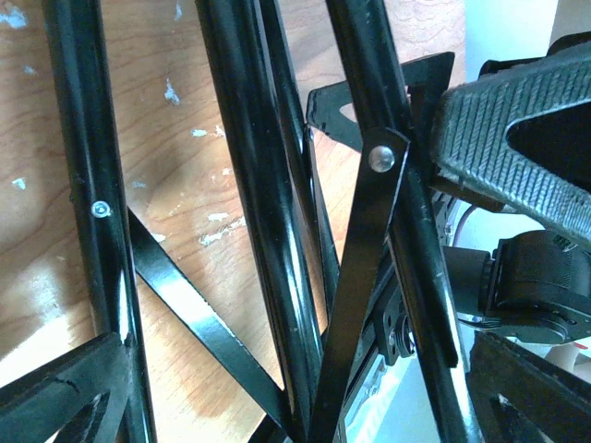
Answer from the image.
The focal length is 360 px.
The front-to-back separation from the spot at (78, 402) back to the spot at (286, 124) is 9.0cm.
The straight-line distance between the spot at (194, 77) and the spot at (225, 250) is 7.2cm.
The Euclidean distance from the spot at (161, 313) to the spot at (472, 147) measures 11.8cm.
